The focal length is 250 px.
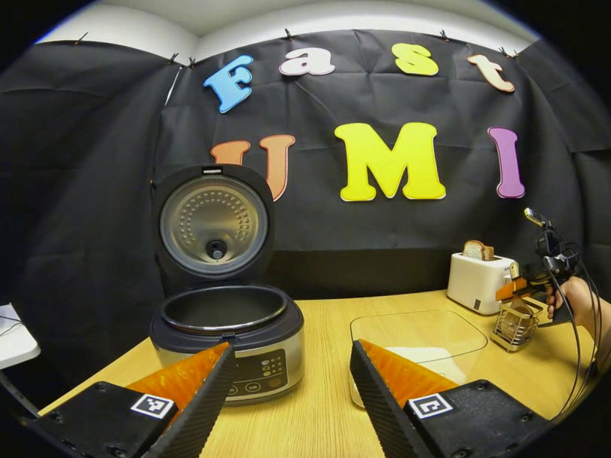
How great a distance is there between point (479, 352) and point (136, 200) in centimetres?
114.4

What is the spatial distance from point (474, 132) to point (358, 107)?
40.8 centimetres

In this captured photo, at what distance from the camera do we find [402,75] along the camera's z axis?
64.4 cm

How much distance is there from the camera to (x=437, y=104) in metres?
0.621

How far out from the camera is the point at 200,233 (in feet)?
1.319

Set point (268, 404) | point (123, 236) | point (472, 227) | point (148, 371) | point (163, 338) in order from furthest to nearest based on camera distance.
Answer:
point (123, 236) > point (472, 227) > point (148, 371) > point (268, 404) > point (163, 338)

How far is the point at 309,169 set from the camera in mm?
744

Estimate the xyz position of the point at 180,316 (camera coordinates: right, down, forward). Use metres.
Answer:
(-0.187, 0.145, 0.299)

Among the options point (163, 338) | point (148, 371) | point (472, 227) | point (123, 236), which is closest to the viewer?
point (163, 338)

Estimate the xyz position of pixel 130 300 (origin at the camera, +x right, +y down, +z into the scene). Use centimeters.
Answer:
(-65.7, 29.0, 68.4)

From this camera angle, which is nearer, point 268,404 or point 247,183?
point 268,404

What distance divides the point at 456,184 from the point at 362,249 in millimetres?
386

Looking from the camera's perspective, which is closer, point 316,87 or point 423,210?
point 423,210

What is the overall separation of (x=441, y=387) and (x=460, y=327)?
1.643 ft

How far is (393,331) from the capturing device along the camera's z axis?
474 millimetres

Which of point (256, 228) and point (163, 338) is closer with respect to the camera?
point (163, 338)

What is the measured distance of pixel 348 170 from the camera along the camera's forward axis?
0.710 meters

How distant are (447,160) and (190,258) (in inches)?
29.90

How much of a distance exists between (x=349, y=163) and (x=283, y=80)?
488mm

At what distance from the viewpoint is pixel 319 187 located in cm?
73.6

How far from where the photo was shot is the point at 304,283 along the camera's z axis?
2.461ft

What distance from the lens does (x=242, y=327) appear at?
24.1 cm

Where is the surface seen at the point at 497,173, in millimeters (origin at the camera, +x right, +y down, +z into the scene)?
(645, -228, 594)
